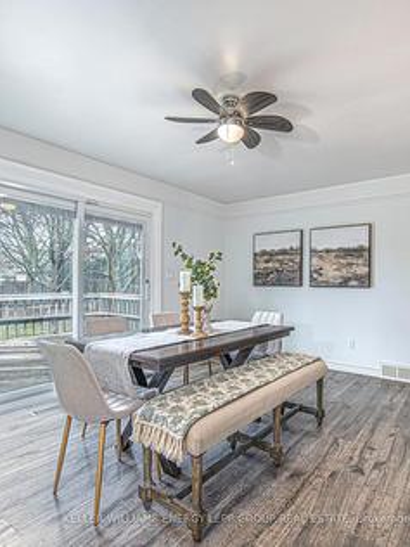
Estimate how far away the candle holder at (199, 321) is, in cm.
259.8
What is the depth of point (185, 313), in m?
2.673
